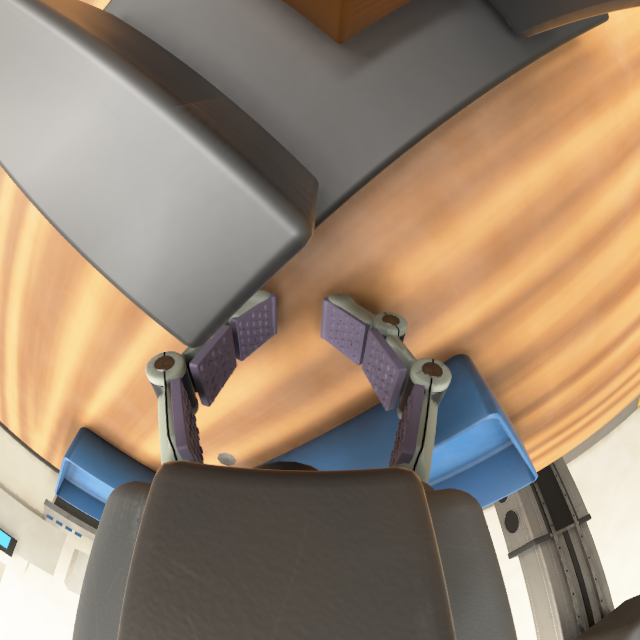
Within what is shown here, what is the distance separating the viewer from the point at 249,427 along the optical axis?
0.199 metres

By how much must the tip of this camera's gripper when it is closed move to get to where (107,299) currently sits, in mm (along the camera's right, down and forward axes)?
(-116, -11, 2)

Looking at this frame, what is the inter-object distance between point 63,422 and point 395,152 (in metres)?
0.381

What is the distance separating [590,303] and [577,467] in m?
3.717

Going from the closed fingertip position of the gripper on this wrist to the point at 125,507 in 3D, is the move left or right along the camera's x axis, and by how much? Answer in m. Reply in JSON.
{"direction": "left", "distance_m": 0.025}

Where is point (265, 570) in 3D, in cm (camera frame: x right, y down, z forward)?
(-0.5, 2.2, 1.9)

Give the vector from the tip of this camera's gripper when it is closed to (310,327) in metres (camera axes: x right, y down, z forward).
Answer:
(0.005, 0.005, 0.011)

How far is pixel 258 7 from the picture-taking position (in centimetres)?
5.1

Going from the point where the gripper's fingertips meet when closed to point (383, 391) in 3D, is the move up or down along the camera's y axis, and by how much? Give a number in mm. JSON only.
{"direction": "down", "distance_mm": 28}

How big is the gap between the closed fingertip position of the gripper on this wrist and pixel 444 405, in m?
0.088

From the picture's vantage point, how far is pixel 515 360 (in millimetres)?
164

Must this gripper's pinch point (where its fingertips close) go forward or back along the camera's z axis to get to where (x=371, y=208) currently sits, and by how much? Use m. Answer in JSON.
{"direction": "back", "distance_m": 0.022}

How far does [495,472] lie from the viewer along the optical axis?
0.207 m

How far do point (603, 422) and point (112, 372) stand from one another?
516mm

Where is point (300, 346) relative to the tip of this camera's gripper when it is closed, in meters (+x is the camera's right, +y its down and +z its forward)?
(-0.001, 0.015, 0.018)

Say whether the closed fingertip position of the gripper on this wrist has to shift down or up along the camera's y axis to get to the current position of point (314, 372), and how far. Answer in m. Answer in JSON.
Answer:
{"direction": "down", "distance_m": 0.031}

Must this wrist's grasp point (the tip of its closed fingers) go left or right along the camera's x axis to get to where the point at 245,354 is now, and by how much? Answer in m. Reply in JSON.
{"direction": "left", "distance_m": 0.023}

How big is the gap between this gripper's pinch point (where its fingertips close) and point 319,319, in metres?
0.013

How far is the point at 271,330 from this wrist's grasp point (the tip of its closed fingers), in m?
0.015

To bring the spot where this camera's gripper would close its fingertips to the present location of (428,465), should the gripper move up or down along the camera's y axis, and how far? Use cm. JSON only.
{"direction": "down", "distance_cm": 4.2}
